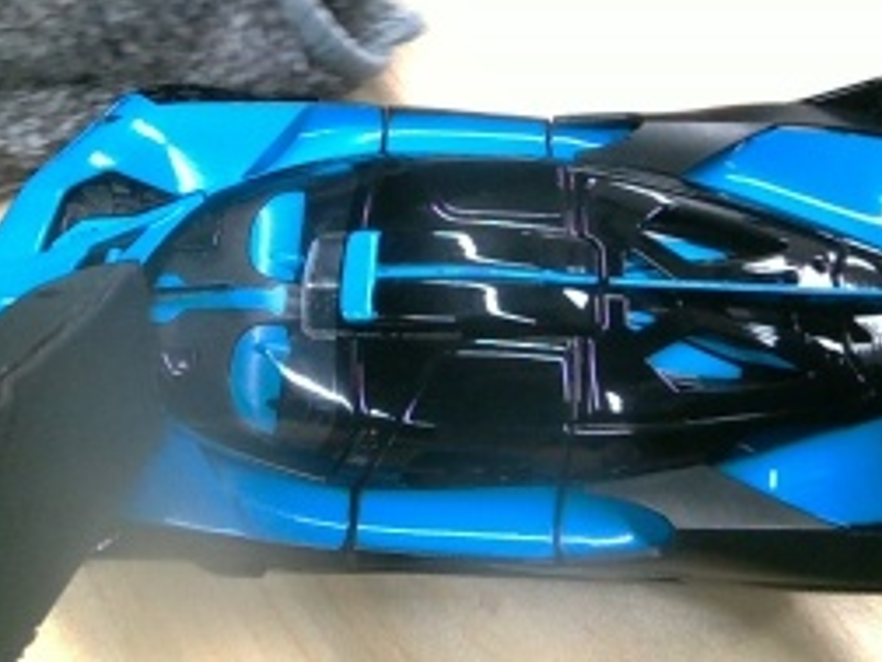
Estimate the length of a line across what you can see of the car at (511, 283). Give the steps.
Real size ~ 6.2 cm
Opposite edges: (498, 567), (519, 116)
Size in the image = sqrt((519 - 498)**2 + (567 - 116)**2) = 451 px
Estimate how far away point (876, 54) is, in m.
0.15
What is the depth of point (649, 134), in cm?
10.8
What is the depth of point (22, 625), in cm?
6.2
